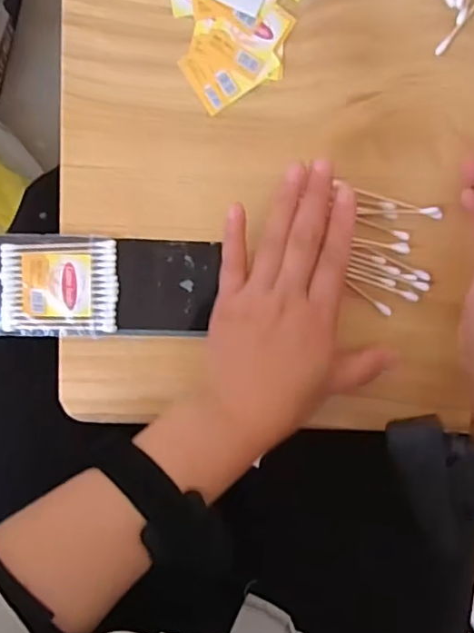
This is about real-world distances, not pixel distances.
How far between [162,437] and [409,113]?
0.25 metres

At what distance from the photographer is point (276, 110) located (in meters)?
0.36

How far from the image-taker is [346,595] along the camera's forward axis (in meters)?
0.39

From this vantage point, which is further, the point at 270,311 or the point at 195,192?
the point at 195,192

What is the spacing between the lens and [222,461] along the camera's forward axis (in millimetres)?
292

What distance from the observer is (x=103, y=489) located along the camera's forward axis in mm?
283

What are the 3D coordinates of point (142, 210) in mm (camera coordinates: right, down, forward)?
(-60, -67, 369)

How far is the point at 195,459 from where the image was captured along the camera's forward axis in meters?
0.29

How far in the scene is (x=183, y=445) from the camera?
0.963ft

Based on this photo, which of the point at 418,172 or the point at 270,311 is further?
the point at 418,172

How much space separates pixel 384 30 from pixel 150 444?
0.938 ft

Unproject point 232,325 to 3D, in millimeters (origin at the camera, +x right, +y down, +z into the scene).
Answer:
(-2, 6, 333)

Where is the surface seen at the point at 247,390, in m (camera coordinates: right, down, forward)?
(0.006, 0.041, 0.309)

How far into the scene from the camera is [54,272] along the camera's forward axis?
0.36m

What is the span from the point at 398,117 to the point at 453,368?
0.525 feet

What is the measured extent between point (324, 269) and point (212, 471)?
0.13 meters

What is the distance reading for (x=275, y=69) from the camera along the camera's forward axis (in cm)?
36.0

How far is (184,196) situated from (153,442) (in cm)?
15.9

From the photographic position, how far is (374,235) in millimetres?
361
